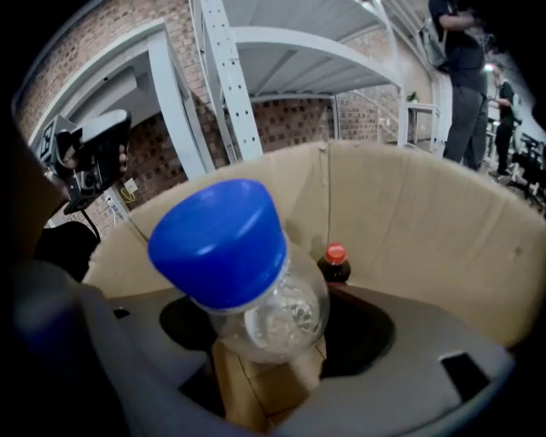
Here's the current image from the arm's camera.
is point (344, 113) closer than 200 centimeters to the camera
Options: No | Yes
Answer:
Yes
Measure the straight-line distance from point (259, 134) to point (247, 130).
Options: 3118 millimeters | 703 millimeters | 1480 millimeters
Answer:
703 millimeters
